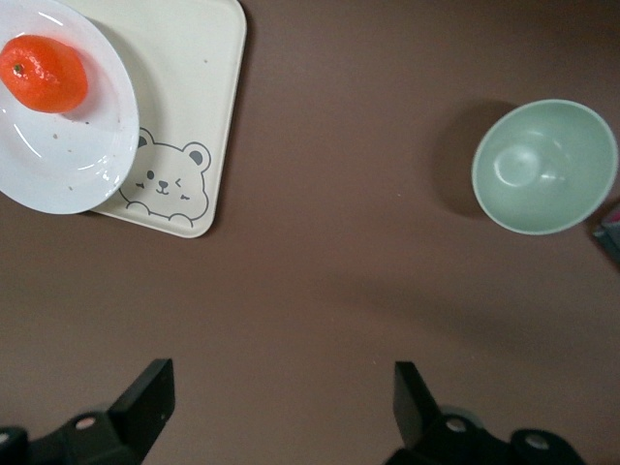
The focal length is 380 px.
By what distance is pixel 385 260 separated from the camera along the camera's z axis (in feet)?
1.402

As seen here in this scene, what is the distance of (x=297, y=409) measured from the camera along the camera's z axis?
0.500m

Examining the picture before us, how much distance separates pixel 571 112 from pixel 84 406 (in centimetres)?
69.8

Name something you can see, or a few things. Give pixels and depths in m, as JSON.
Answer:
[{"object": "green bowl", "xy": [544, 166], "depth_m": 0.369}]

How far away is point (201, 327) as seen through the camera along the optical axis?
0.486 m

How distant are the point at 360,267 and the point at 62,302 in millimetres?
403

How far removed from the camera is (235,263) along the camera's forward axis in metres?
0.454

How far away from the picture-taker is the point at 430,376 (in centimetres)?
45.9

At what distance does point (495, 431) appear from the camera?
0.467 m

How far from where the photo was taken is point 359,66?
0.376 meters

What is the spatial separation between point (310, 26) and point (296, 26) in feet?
0.045

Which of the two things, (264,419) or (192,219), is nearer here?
(192,219)

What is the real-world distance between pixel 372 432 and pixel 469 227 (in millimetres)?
298

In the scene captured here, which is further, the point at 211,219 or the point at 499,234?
the point at 211,219

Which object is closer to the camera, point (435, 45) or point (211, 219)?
point (435, 45)

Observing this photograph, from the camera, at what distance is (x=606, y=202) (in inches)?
14.94

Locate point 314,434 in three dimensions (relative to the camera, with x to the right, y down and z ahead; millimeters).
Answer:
(3, 273, 507)

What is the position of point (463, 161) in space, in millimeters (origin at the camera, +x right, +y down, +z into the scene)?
(156, -75, 387)
